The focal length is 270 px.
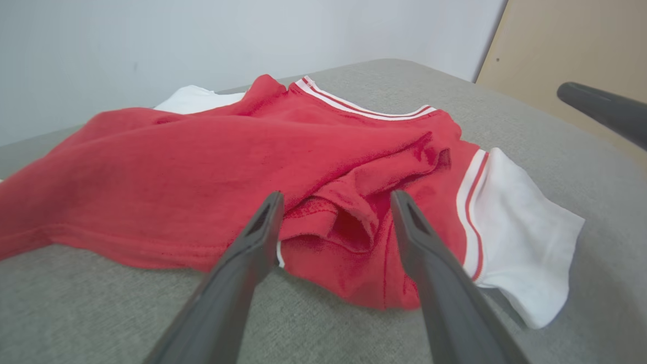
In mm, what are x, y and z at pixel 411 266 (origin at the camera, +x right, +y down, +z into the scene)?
(28, 27, 81)

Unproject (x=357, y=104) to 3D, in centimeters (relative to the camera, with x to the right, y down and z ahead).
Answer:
(4.1, -9.0, 30.9)

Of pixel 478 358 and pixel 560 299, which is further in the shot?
pixel 560 299

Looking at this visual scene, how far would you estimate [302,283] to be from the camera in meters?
0.140

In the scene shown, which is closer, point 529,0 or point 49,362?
point 49,362

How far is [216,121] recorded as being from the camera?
0.154 m

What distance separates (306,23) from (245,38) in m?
0.138

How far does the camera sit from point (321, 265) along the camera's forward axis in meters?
0.135

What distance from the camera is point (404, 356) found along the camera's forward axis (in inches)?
4.82

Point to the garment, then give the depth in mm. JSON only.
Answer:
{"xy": [201, 148], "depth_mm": 146}

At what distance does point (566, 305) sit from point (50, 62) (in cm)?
60.8

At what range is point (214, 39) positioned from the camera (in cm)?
46.4

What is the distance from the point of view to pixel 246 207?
0.463 ft

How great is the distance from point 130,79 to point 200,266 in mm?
423

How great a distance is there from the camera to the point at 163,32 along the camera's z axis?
0.413 meters

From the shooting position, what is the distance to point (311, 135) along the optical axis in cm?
15.8

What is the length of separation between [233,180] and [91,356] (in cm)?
9.6

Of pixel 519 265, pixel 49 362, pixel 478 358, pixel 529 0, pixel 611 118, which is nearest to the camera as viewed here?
pixel 478 358
